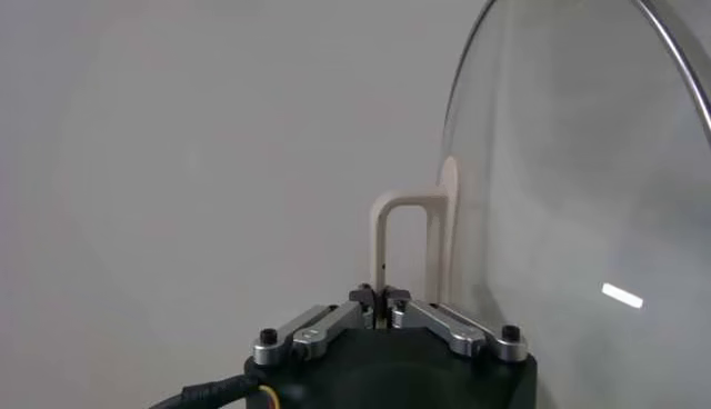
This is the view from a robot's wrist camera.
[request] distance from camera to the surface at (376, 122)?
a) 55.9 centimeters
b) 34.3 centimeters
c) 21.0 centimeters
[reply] a) 55.9 centimeters
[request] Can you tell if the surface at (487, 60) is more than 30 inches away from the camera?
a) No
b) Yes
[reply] a) No
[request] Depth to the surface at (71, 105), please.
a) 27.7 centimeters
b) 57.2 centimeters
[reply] b) 57.2 centimeters
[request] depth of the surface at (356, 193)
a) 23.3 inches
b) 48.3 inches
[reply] a) 23.3 inches
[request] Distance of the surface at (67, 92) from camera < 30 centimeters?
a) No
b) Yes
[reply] a) No
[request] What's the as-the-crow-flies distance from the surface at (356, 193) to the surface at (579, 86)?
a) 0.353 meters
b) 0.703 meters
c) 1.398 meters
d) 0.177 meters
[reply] a) 0.353 meters
